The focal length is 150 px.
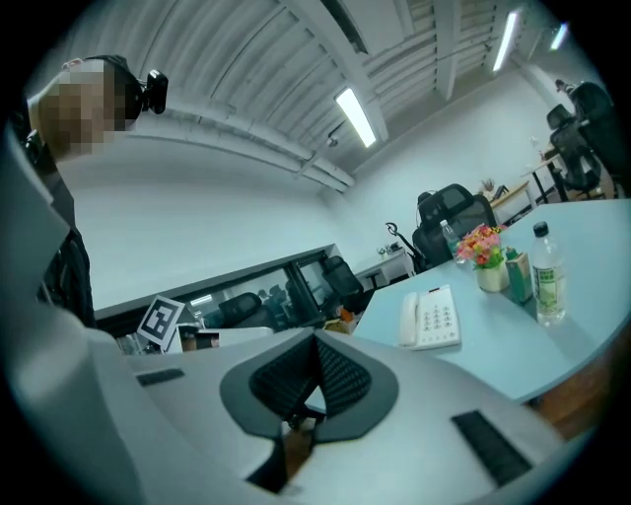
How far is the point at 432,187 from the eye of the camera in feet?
7.53

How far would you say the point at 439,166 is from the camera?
215.0 centimetres

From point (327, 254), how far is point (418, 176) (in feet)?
7.95

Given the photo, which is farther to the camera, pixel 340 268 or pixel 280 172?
pixel 280 172

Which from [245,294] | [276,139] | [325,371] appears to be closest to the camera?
[325,371]

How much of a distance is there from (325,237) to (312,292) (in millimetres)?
1143

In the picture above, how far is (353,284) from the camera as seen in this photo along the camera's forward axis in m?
2.04

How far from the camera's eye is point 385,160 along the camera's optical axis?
2.72 m

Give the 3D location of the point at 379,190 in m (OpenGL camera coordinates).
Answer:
(1.328, 1.292, -2.880)

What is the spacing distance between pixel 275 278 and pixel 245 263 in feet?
2.06

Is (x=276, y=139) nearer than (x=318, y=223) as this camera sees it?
Yes

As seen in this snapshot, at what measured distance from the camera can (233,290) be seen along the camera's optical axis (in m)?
1.50

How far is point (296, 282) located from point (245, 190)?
1.46m

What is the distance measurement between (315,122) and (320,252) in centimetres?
224.1

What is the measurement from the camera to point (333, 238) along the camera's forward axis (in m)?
3.02

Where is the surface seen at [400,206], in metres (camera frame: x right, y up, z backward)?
(1.688, 0.906, -2.674)

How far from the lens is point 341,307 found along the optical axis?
2.36 m

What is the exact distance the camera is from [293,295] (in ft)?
6.90

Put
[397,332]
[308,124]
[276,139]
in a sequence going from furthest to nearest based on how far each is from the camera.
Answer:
[308,124] → [276,139] → [397,332]

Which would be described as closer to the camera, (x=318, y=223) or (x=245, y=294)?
(x=245, y=294)

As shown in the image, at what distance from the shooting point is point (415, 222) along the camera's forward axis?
2.55 m

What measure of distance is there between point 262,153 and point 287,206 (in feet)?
3.20

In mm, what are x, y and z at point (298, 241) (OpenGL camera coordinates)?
(-267, 162, -2198)
